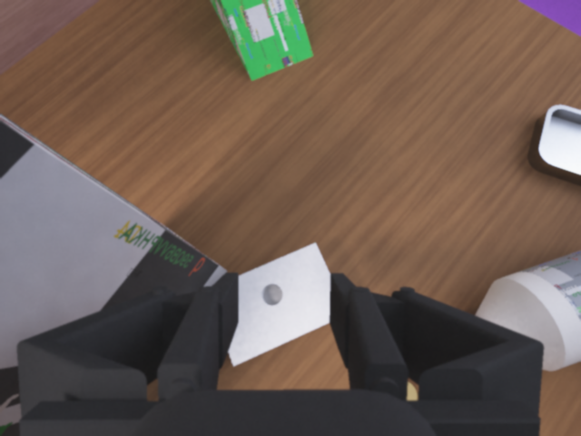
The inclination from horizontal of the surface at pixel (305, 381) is 0 degrees.
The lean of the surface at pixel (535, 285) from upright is 44 degrees.
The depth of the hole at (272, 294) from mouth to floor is 1.1 centimetres.
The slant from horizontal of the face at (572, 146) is 0 degrees.
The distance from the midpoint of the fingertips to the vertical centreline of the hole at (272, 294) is 1.4 centimetres.
